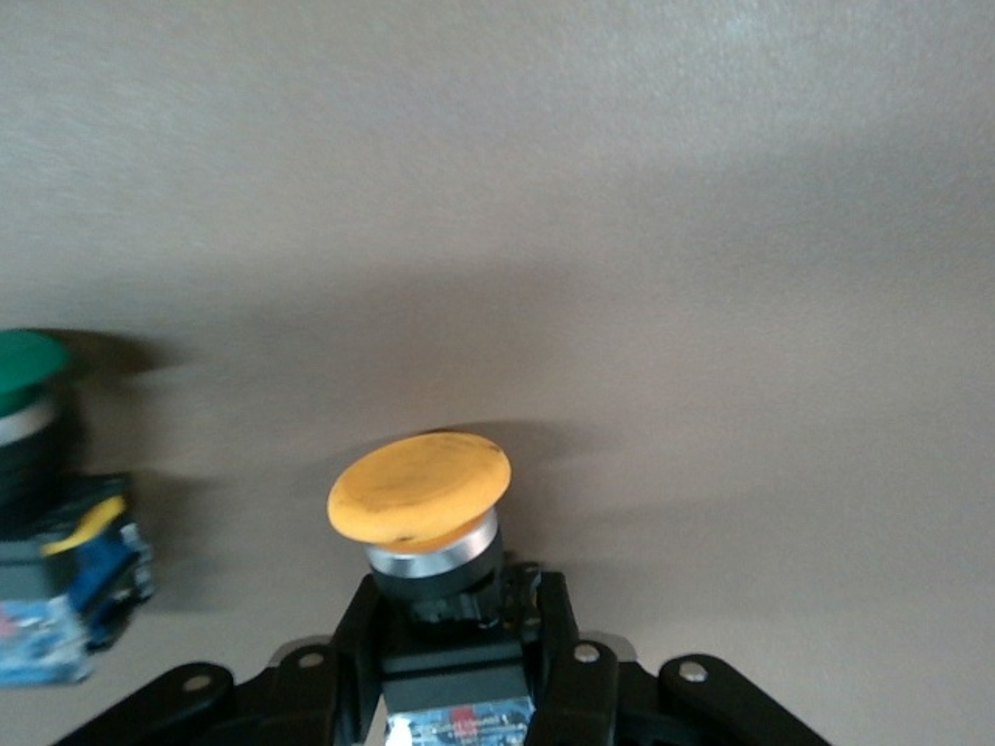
Taking depth into account, the green-capped button at (33, 356) and the yellow-capped button at (415, 493) are 8.8 centimeters apart.
The distance between the camera and the yellow-capped button at (415, 493) comes out to 12.2 centimeters.
The yellow-capped button at (415, 493) has a width of 3.8 centimeters.
